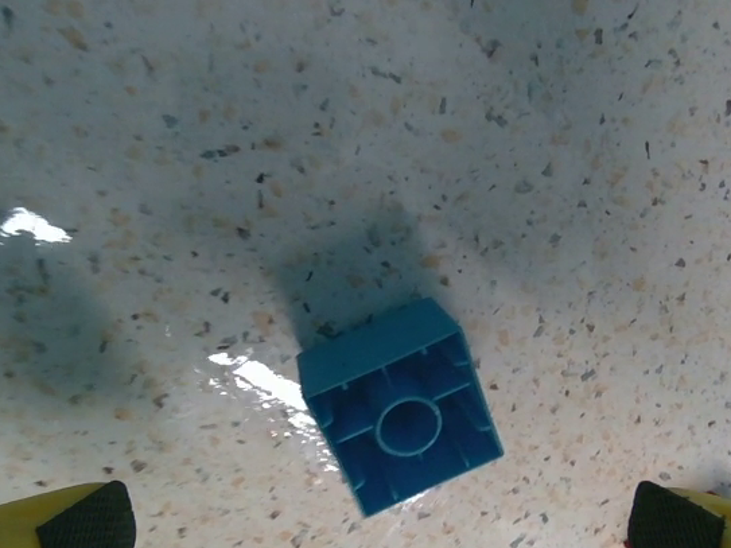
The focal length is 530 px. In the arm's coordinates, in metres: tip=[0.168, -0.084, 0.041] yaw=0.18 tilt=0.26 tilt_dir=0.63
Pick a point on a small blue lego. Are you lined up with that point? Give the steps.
Small blue lego: at (391, 388)
Going straight down, the gripper lands at: (365, 464)
Error right in the picture ≈ 0.005 m
Error up in the picture ≈ 0.016 m
Picture right, in the arm's axes = (cos(yaw), sin(yaw)) = (cos(0.18), sin(0.18)) = (0.984, 0.179)
Picture up, in the arm's axes = (-sin(yaw), cos(yaw)) = (-0.179, 0.984)
Move = error right × picture right + error up × picture up = 0.005 × (0.984, 0.179) + 0.016 × (-0.179, 0.984) = (0.002, 0.017) m
New position = tip + move = (0.168, -0.084) + (0.002, 0.017) = (0.170, -0.067) m
Length of the move = √(0.002² + 0.017²) = 0.017 m
Lined up (within 0.02 m)? 0.017 < 0.02, so yes
